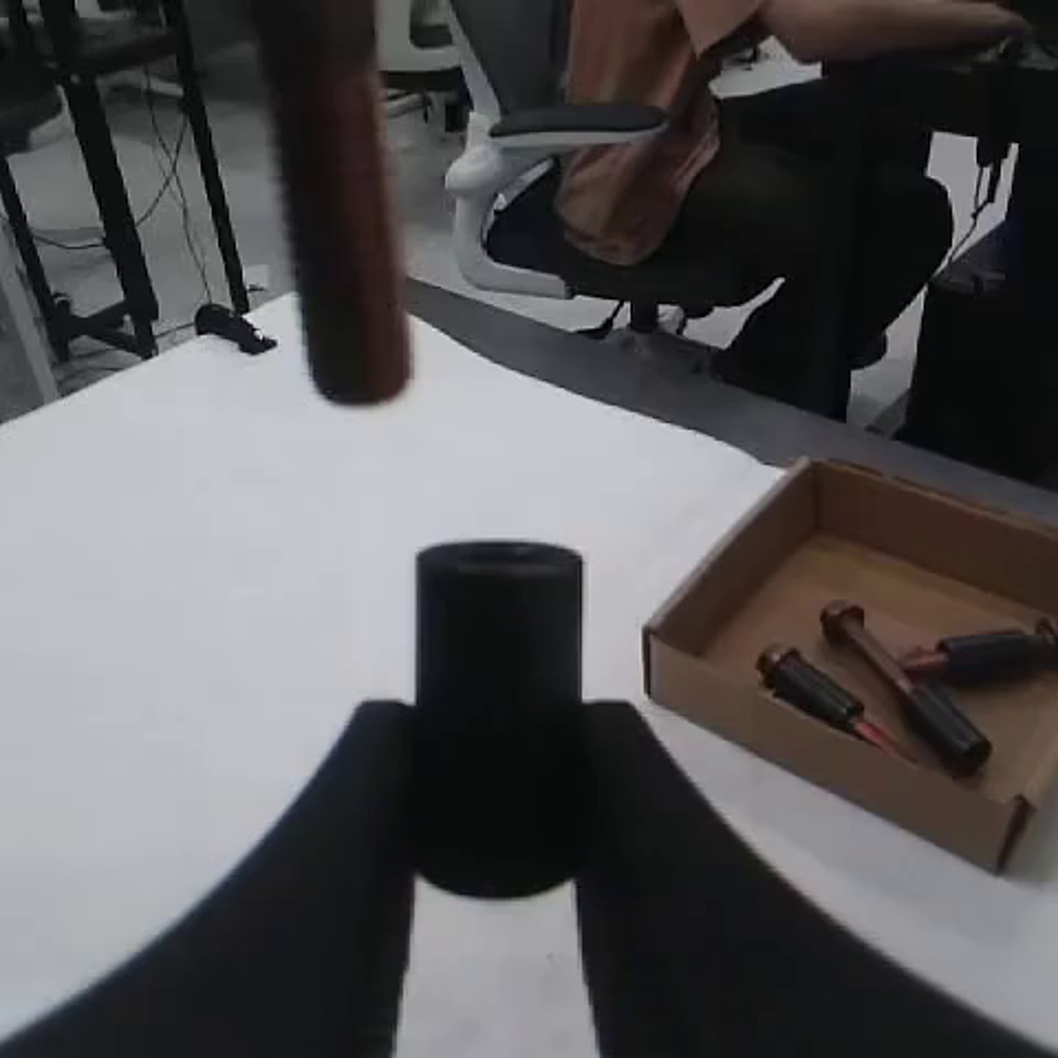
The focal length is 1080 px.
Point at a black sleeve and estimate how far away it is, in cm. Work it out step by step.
Location: (497, 717)
Edge pixels: (499, 541), (499, 900)
Apparent size = 900 - 541 = 359 px
Actual size ~ 3.7 cm
Depth = focal length * actual size / apparent size = 1080 * 3.7 / 359 = 11.1 cm
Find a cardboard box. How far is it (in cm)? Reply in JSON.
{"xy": [849, 770], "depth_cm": 40.8}
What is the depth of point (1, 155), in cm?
226.1
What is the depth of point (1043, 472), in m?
1.780
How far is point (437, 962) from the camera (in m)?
0.376
